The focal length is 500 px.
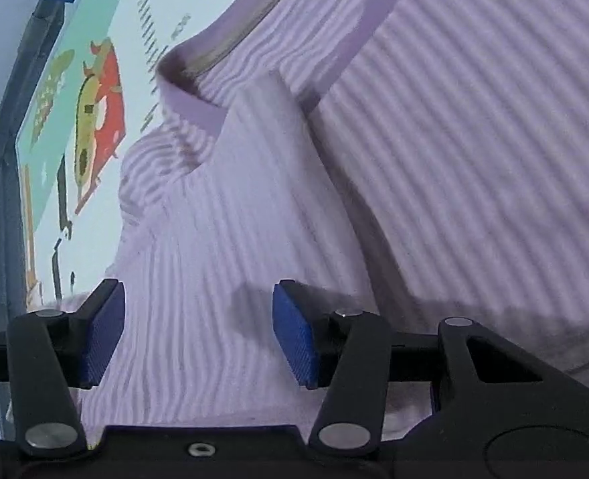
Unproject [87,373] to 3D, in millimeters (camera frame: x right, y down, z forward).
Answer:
(-41, 28, 93)

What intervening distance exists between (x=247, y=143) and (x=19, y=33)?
5.011ft

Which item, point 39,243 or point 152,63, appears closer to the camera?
point 152,63

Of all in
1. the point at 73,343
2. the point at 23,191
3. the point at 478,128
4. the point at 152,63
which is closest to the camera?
the point at 73,343

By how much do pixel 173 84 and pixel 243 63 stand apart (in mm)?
49

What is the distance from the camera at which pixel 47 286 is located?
52.9 centimetres

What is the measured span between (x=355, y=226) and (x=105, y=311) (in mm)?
102

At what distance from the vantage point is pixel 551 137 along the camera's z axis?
131 millimetres

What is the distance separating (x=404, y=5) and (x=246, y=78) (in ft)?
0.337

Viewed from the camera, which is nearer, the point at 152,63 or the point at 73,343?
the point at 73,343

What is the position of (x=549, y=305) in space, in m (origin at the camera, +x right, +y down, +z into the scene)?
(0.073, 0.020, 0.129)

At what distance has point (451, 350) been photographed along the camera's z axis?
86 millimetres

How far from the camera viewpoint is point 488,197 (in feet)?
0.487

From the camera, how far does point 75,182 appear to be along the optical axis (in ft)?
1.621

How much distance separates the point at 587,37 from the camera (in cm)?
11.9

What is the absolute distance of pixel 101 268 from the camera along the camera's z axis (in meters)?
0.385

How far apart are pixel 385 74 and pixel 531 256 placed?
0.282ft

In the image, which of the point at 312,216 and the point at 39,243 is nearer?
the point at 312,216

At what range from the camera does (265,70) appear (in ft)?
0.773

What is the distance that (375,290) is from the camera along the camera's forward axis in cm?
17.2

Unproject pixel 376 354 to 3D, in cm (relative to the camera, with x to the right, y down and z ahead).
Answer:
(1.5, 2.0, 8.5)

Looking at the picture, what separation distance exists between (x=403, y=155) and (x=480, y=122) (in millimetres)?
32

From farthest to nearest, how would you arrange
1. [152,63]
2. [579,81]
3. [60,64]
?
[60,64], [152,63], [579,81]
